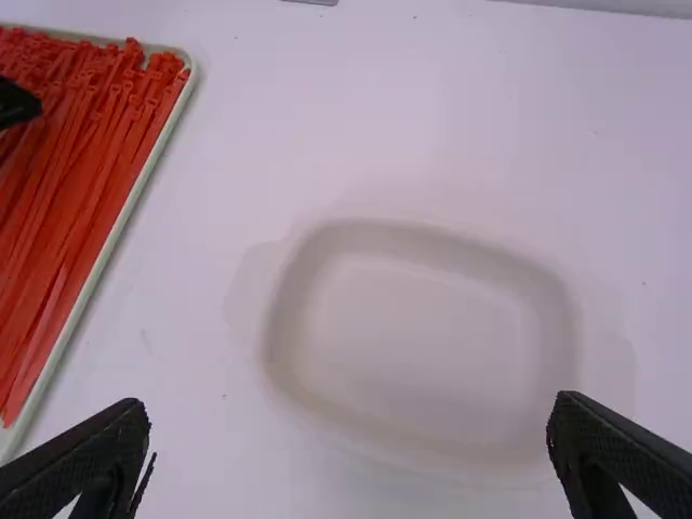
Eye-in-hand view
Is the arm lined up on the white dish near (422, 323), give or take 0.049 m? (Y/N)
N

Along the approach direction, how far must the gripper still advance to reach the white dish near (422, 323)?
0.171 m

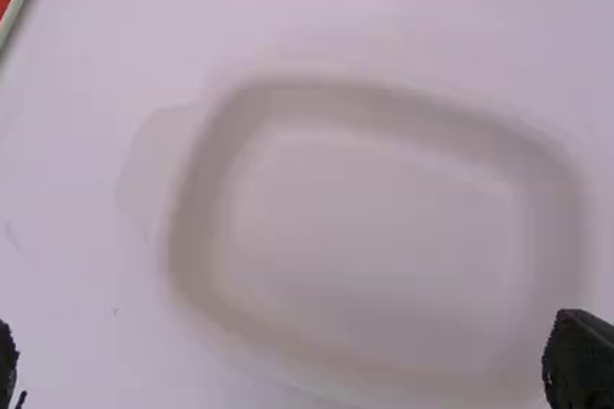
Is the arm lined up on the dish near (378, 223), give or take 0.05 m? (Y/N)
N

Along the approach direction, how far must the gripper still advance to reach the dish near (378, 223)?
0.168 m

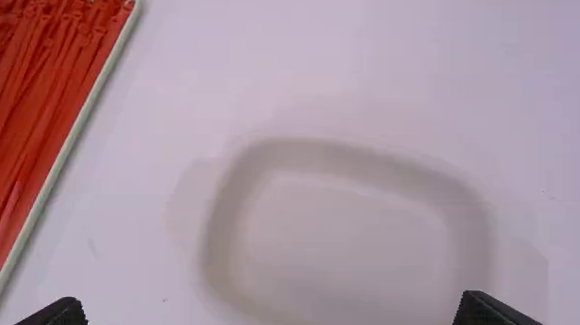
Along the approach direction, how far must the gripper still advance to reach the shallow white dish near (347, 240)?
0.166 m

